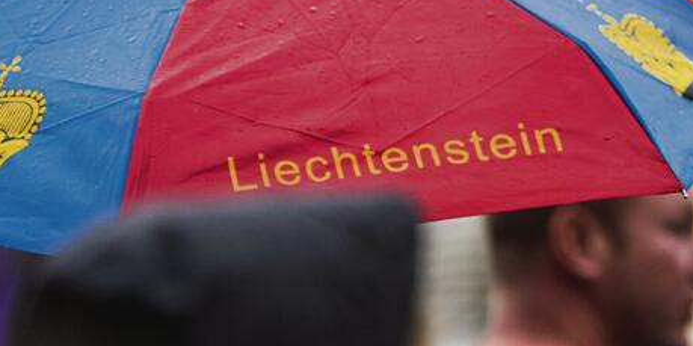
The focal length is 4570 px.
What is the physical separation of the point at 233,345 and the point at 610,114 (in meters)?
2.92

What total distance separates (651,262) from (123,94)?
198 cm

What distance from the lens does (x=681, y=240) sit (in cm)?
757

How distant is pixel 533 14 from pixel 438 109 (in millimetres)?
309

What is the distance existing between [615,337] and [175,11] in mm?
1738

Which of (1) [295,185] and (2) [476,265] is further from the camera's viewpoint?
(2) [476,265]

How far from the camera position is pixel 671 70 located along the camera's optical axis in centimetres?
624

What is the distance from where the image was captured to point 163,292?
3.01 m

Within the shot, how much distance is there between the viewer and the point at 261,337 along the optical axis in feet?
10.1

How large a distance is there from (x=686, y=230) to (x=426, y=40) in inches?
67.5

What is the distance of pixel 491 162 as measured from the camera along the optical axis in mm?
5768

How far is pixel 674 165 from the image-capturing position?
5832 millimetres

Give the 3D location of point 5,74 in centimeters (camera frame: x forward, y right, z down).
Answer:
(588, -44, -13)

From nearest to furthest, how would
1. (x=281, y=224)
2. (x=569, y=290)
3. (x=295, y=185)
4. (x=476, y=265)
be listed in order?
(x=281, y=224), (x=295, y=185), (x=569, y=290), (x=476, y=265)

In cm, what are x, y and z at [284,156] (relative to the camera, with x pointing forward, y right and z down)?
(562, -8, -2)

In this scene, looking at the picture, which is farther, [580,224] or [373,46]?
[580,224]

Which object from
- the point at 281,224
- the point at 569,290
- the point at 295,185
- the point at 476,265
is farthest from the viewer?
the point at 476,265

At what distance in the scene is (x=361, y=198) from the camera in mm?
3341

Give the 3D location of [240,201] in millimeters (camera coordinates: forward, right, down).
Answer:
(3285, -76, 21)

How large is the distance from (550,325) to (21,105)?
1.80 meters

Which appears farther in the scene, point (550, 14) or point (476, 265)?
point (476, 265)

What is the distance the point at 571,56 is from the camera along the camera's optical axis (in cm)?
598

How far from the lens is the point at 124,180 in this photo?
5.54 meters
